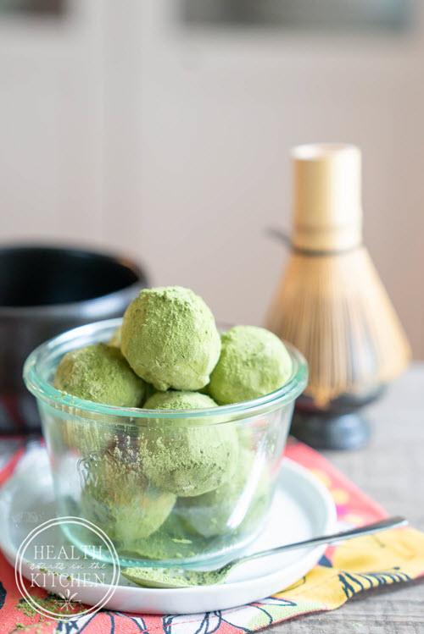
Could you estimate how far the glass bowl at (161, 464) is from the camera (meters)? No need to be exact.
Roughly 0.45 m.
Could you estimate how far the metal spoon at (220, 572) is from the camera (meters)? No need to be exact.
Roughly 0.46 m.
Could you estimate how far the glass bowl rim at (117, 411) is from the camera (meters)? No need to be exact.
Roughly 0.44 m.
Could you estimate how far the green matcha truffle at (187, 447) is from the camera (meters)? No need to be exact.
Roughly 0.45 m.
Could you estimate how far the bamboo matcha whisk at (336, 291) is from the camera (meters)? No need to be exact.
Roughly 0.60 m.
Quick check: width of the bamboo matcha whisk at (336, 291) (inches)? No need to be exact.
I'd put it at 2 in.
